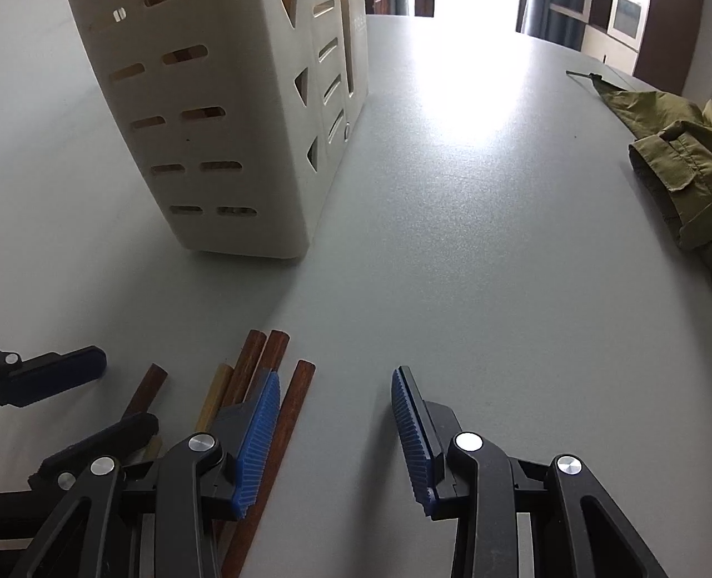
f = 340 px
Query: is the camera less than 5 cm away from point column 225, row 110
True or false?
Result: False.
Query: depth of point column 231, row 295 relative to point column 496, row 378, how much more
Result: 2.7 cm.
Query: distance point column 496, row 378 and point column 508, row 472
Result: 6.2 cm.
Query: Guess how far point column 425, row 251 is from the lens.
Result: 16.3 cm.
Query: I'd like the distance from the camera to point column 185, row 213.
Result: 14.1 cm.
